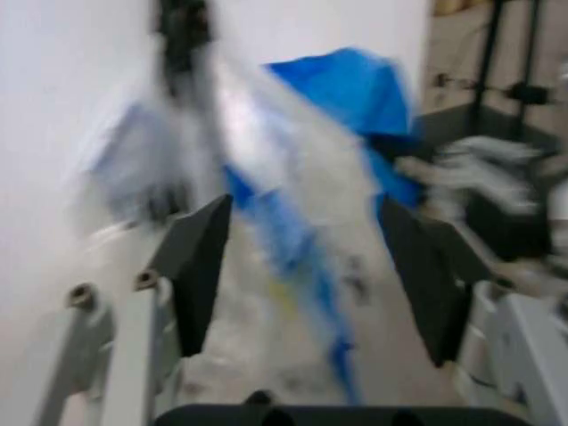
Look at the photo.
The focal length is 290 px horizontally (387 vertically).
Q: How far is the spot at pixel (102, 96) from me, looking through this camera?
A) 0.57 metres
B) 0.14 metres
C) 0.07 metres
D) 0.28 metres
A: D)
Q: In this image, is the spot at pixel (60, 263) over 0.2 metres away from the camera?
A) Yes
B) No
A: A)
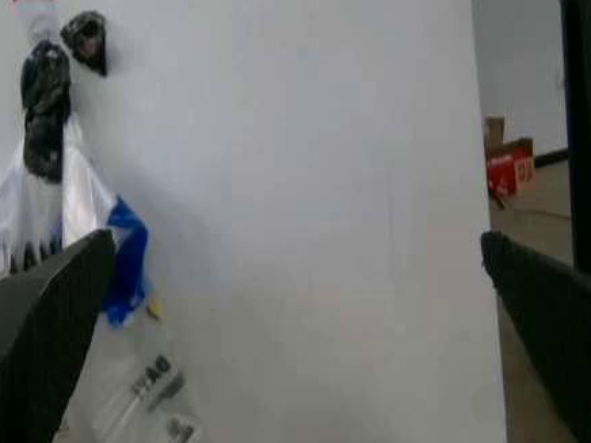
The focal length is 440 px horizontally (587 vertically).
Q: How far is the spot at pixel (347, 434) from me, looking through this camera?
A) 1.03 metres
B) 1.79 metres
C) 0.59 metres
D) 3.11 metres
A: C)
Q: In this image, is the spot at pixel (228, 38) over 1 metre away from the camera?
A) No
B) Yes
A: A)
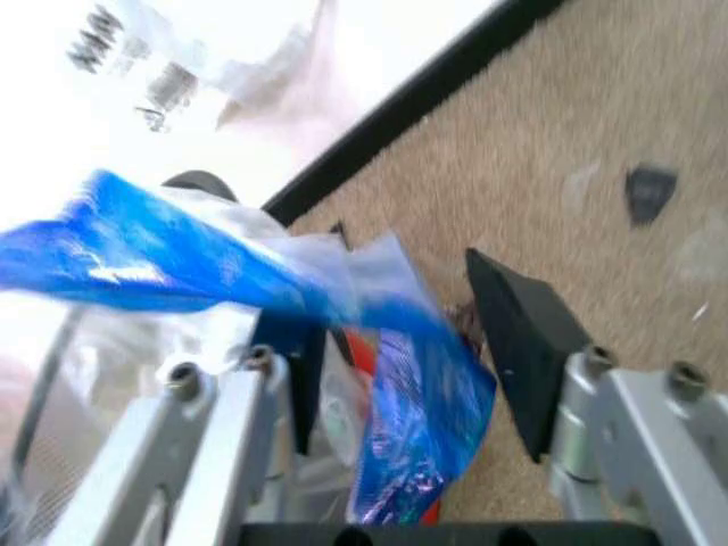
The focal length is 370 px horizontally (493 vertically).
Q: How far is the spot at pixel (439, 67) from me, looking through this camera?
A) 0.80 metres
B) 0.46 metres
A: B)
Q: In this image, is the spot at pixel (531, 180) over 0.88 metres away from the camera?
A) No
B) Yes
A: A)
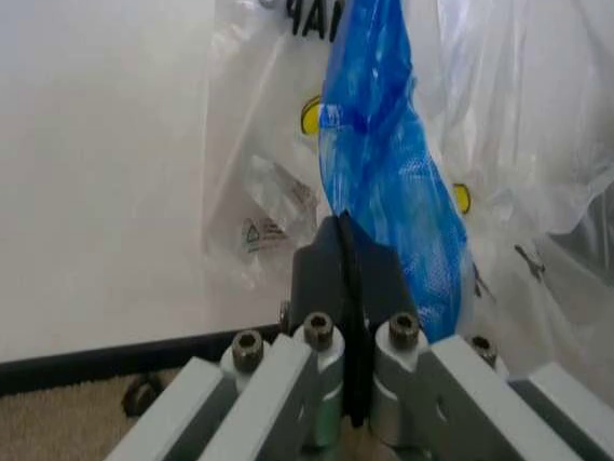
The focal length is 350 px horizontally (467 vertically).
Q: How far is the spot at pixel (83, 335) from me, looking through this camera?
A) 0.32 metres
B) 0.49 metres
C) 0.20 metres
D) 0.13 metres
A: B)
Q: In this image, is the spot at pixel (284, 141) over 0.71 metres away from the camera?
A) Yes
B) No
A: B)
